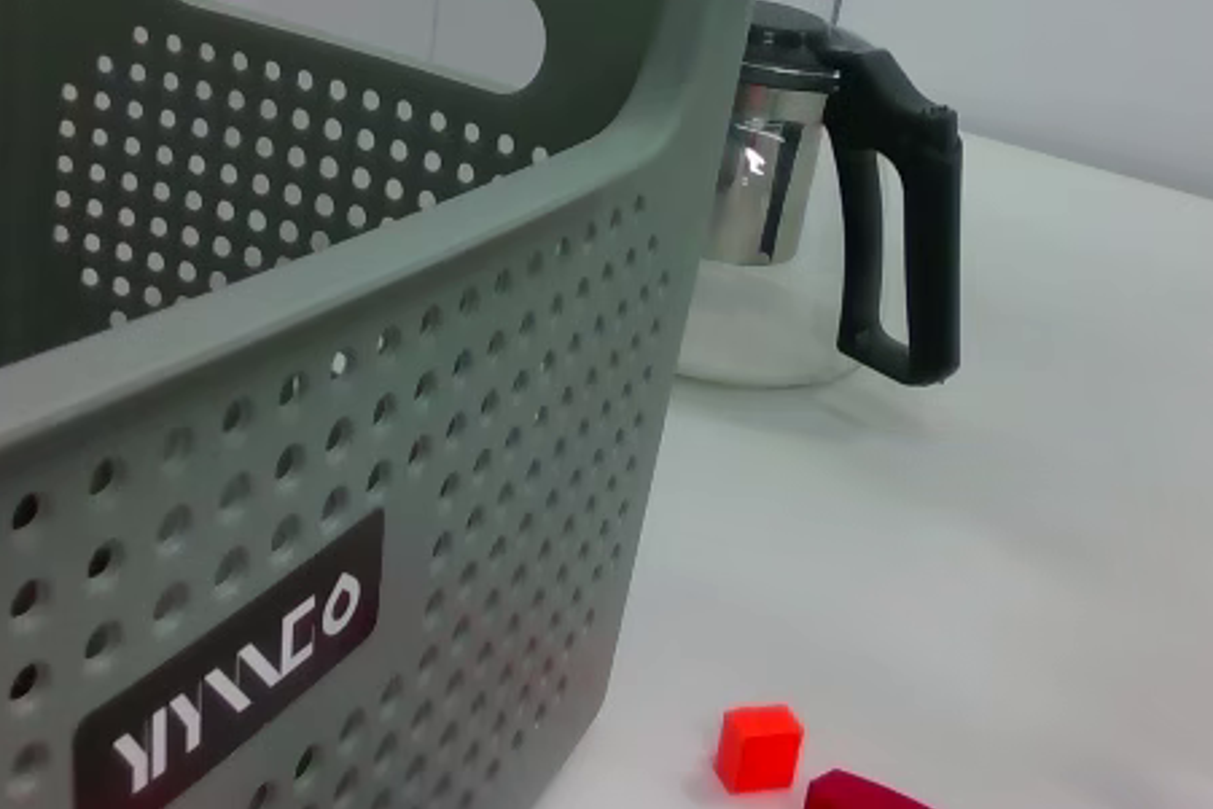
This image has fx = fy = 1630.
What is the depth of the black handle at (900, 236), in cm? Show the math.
Real span ≈ 10.7 cm
Edges: (889, 54), (909, 381)
Span in the image = √((909 − 889)² + (381 − 54)²) = 328 px
Distance = focal length × real span / span in the image = 1630 × 10.7 / 328 = 53.2 cm
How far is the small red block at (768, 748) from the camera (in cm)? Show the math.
Real span ≈ 1.8 cm
Edges: (719, 748), (800, 748)
Span in the image = 800 − 719 = 81 px
Distance = focal length × real span / span in the image = 1630 × 1.8 / 81 = 36.2 cm
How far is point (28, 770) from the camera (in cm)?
17.8
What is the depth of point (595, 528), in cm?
31.8
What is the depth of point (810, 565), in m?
0.459
